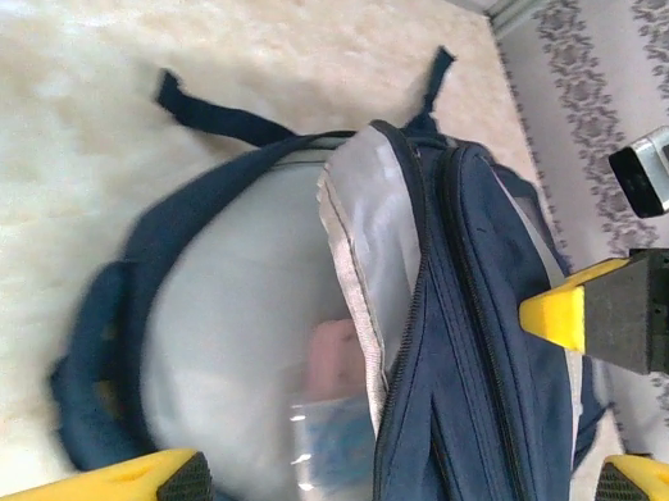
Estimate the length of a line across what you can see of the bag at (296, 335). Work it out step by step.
Real span ≈ 24.3 cm
Endpoints: (63, 358), (518, 315)
Apparent span = √((518 - 63)² + (358 - 315)²) = 457 px
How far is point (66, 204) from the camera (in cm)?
31.6
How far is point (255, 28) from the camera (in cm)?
45.7
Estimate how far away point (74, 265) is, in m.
0.310
